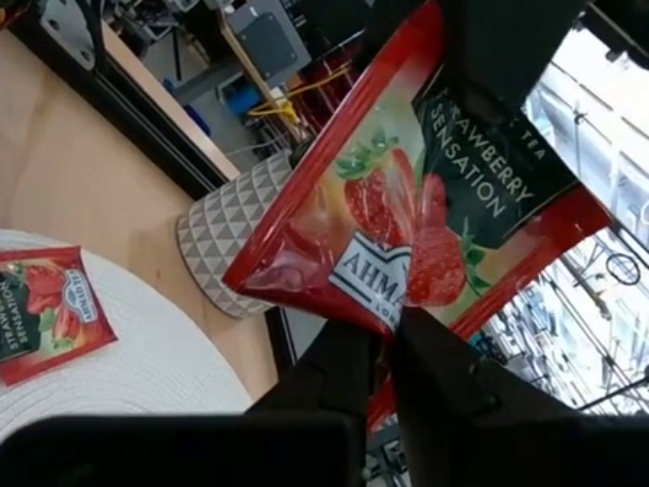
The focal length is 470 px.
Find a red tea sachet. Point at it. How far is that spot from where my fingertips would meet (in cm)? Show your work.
Where the fingertips would meet: pixel (376, 317), depth ~ 10.9 cm
Red tea sachet: pixel (36, 312), depth ~ 23.5 cm
Ahead = object depth - fingertip depth = 23.5 - 10.9 = 12.6 cm
Right of the fingertips ~ -16.0 cm
Down from the fingertips ~ 1.9 cm
Distance = sqrt(ahead**2 + right**2 + down**2) = sqrt(12.6**2 + (-16.0)**2 + 1.9**2) = 20.5 cm
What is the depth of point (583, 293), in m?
4.381
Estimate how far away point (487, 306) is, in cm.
11.4
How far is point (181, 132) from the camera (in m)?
0.526
